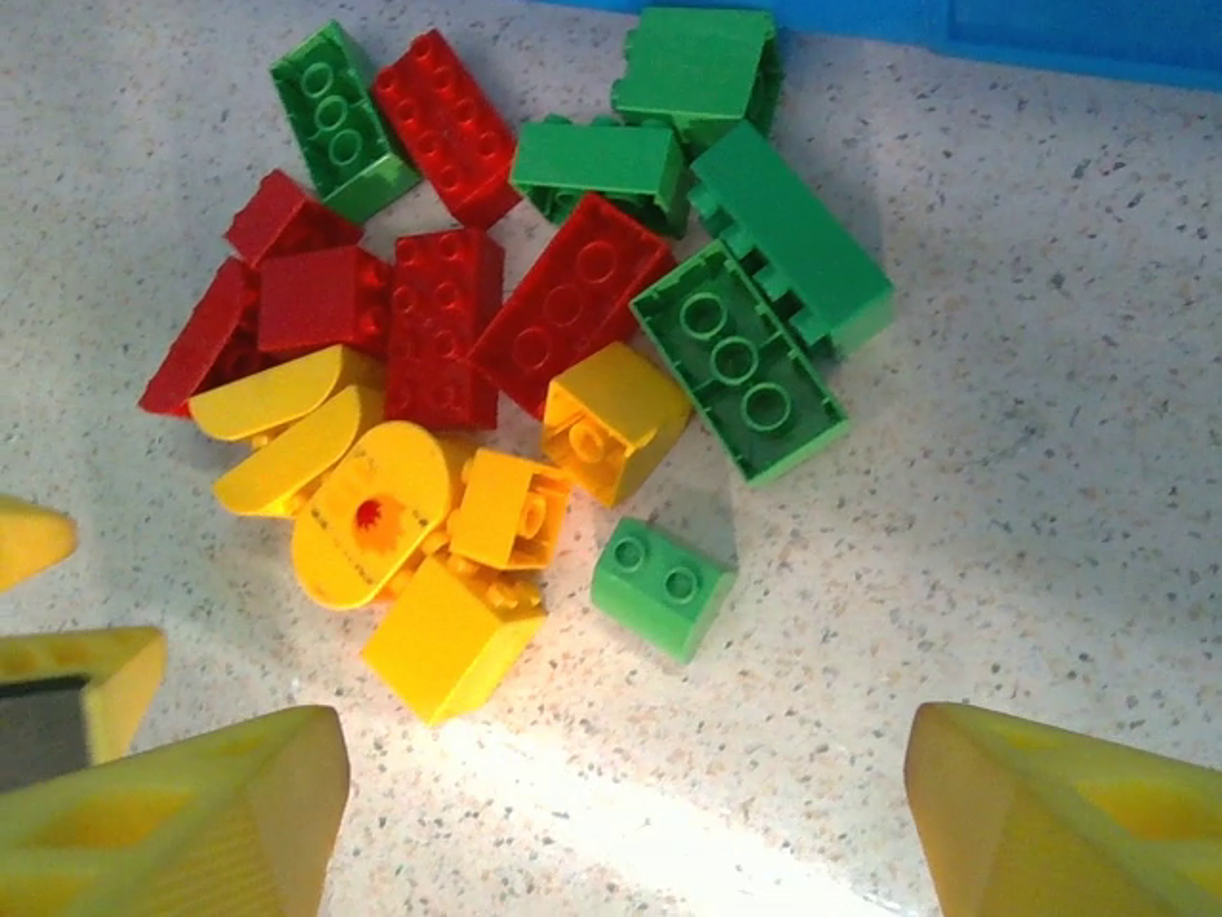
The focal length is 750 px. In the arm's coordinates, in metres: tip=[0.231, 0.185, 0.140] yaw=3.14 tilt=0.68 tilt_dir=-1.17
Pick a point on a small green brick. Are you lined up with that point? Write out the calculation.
Small green brick: pixel (663, 591)
Spot straight below the gripper: (762, 653)
Error right in the image ≈ -0.021 m
Error up in the image ≈ 0.018 m
Image right, in the arm's axes = (cos(yaw), sin(yaw)) = (cos(3.14), sin(3.14)) = (-1.000, 0.002)
Image up, in the arm's axes = (-sin(yaw), cos(yaw)) = (-0.002, -1.000)
Move = error right × image right + error up × image up = -0.021 × (-1.000, 0.002) + 0.018 × (-0.002, -1.000) = (0.021, -0.018) m
Target = tip + move = (0.231, 0.185) + (0.021, -0.018) = (0.252, 0.167) m
Distance to move = √(0.021² + (-0.018)²) = 0.028 m
Lined up (within 0.02 m)? 0.028 ≥ 0.02, so no
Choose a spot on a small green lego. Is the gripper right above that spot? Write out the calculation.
Small green lego: pixel (821, 281)
Spot straight below the gripper: (762, 653)
Error right in the image ≈ 0.023 m
Error up in the image ≈ 0.096 m
Image right, in the arm's axes = (cos(yaw), sin(yaw)) = (cos(3.14), sin(3.14)) = (-1.000, 0.002)
Image up, in the arm's axes = (-sin(yaw), cos(yaw)) = (-0.002, -1.000)
Move = error right × image right + error up × image up = 0.023 × (-1.000, 0.002) + 0.096 × (-0.002, -1.000) = (-0.023, -0.096) m
Target = tip + move = (0.231, 0.185) + (-0.023, -0.096) = (0.208, 0.089) m
Distance to move = √((-0.023)² + (-0.096)²) = 0.099 m
Lined up (within 0.02 m)? 0.099 ≥ 0.02, so no
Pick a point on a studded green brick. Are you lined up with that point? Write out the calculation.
Studded green brick: pixel (757, 392)
Spot straight below the gripper: (762, 653)
Error right in the image ≈ 0.004 m
Error up in the image ≈ 0.071 m
Image right, in the arm's axes = (cos(yaw), sin(yaw)) = (cos(3.14), sin(3.14)) = (-1.000, 0.002)
Image up, in the arm's axes = (-sin(yaw), cos(yaw)) = (-0.002, -1.000)
Move = error right × image right + error up × image up = 0.004 × (-1.000, 0.002) + 0.071 × (-0.002, -1.000) = (-0.004, -0.071) m
Target = tip + move = (0.231, 0.185) + (-0.004, -0.071) = (0.227, 0.114) m
Distance to move = √((-0.004)² + (-0.071)²) = 0.071 m
Lined up (within 0.02 m)? 0.071 ≥ 0.02, so no
